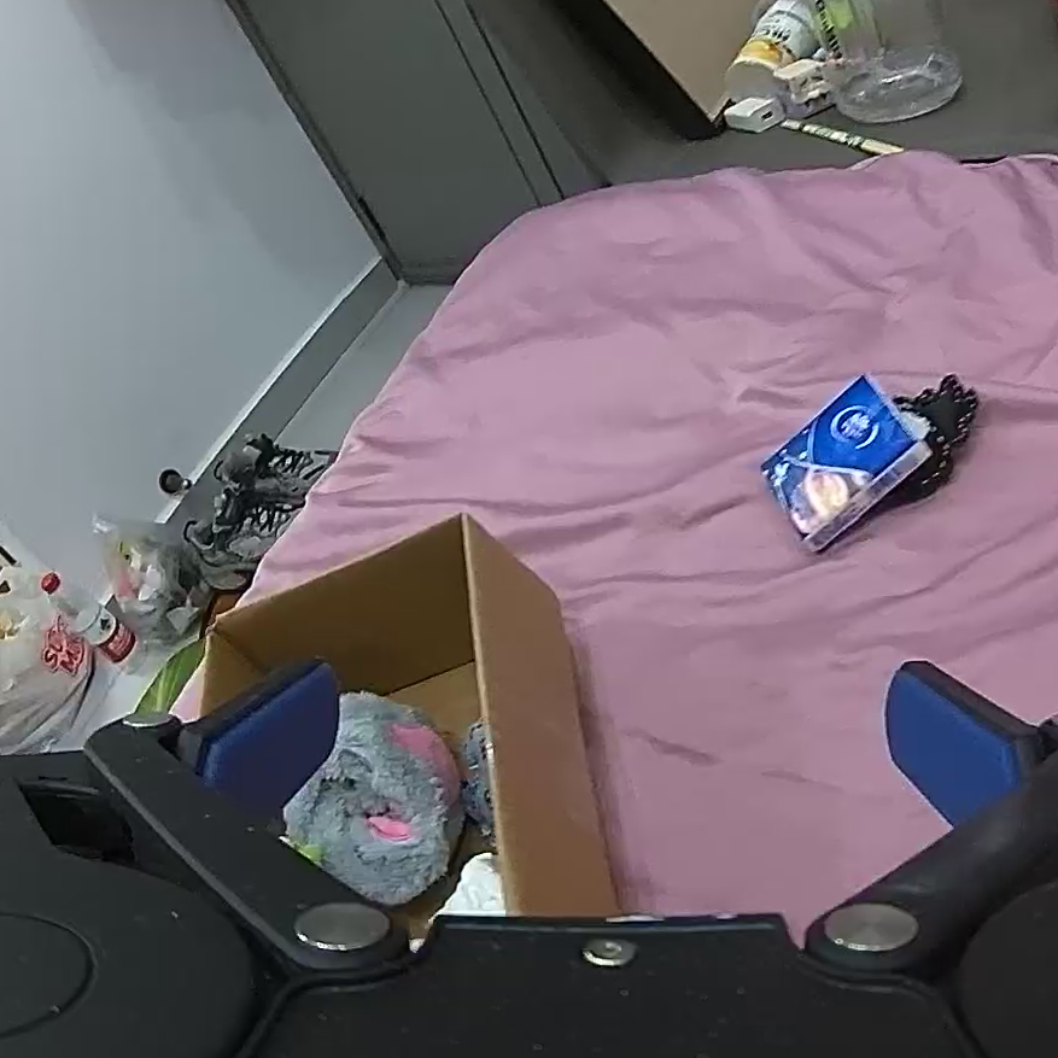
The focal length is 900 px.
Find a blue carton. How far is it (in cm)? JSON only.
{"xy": [860, 446], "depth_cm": 41.2}
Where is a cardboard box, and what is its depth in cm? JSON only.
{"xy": [438, 621], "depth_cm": 43.4}
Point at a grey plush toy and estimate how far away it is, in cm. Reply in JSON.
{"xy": [378, 817], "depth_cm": 35.9}
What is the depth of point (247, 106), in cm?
153.6
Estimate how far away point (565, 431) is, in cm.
55.8
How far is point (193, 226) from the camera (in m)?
1.482
